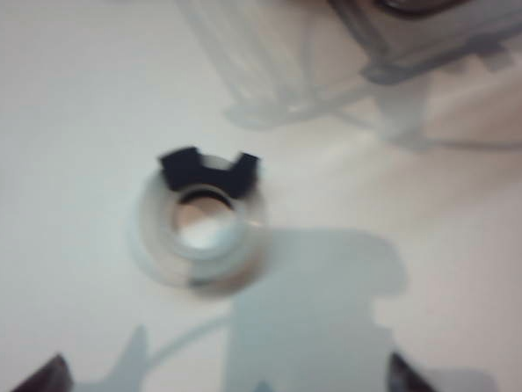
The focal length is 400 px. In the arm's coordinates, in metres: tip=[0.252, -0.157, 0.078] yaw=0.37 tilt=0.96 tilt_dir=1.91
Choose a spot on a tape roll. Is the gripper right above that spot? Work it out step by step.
Tape roll: at (201, 230)
Spot straight below the gripper: (231, 383)
Offset right in the image ≈ -0.016 m
Offset up in the image ≈ 0.058 m
Image right, in the arm's axes = (cos(yaw), sin(yaw)) = (cos(0.37), sin(0.37)) = (0.932, 0.362)
Image up, in the arm's axes = (-sin(yaw), cos(yaw)) = (-0.362, 0.932)
Move = offset right × image right + offset up × image up = -0.016 × (0.932, 0.362) + 0.058 × (-0.362, 0.932) = (-0.036, 0.048) m
New position = tip + move = (0.252, -0.157) + (-0.036, 0.048) = (0.216, -0.109) m
Distance to move = √((-0.036)² + 0.048²) = 0.060 m
Lined up (within 0.02 m)? 0.060 ≥ 0.02, so no
